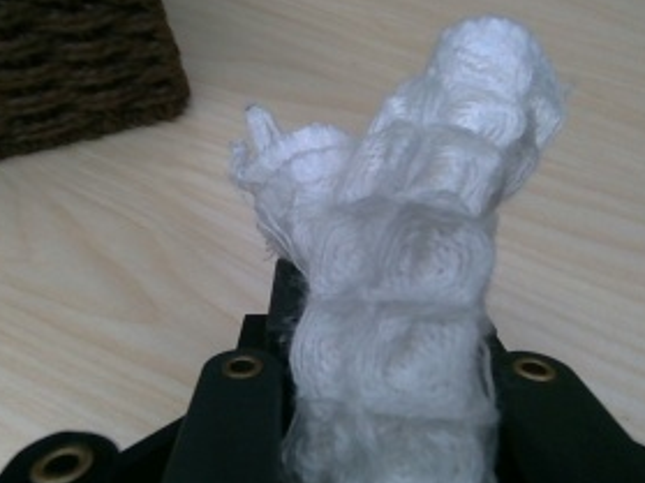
Which has the lower depth value, point (x=5, y=375) or the bunched cloth at pixel (x=410, y=259)?
Answer:
the bunched cloth at pixel (x=410, y=259)
Which has the lower depth value, point (x=220, y=42) or point (x=440, y=437)?
Answer:
point (x=440, y=437)
Which has the lower depth value, point (x=33, y=313) or point (x=297, y=33)?
Answer:
point (x=33, y=313)
Which has the lower depth value, point (x=643, y=125) or point (x=35, y=431)?
Answer:
point (x=35, y=431)
What's the length of the vector from point (x=33, y=313) to the bunched cloth at pixel (x=410, y=259)? Give it in cm.
Answer:
about 15.4cm
What distance separates point (x=220, y=42) from point (x=440, y=437)? Give it in cm.
Answer:
about 23.2cm
How far is point (x=5, y=375) away from point (x=643, y=125)? Give it in cm.
Answer:
about 27.5cm
